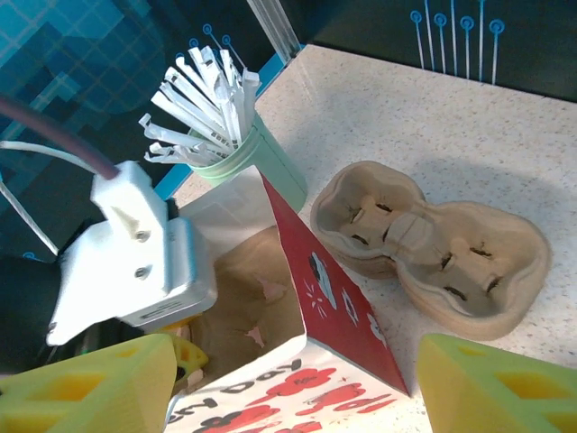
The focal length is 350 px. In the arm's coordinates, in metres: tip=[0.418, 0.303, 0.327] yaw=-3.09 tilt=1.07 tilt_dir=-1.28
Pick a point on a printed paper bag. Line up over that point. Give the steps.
Printed paper bag: at (321, 365)
Spot straight below the gripper: (428, 415)
Error right in the image ≈ -0.026 m
Error up in the image ≈ 0.013 m
Image right, in the arm's axes = (cos(yaw), sin(yaw)) = (cos(-3.09), sin(-3.09)) = (-0.999, -0.052)
Image up, in the arm's axes = (-sin(yaw), cos(yaw)) = (0.052, -0.999)
Move = error right × image right + error up × image up = -0.026 × (-0.999, -0.052) + 0.013 × (0.052, -0.999) = (0.027, -0.012) m
Goal = tip + move = (0.418, 0.303) + (0.027, -0.012) = (0.445, 0.291) m
Length of the move = √(0.027² + (-0.012)²) = 0.030 m
Lined up to begin with (within 0.02 m)? 0.030 ≥ 0.02, so no
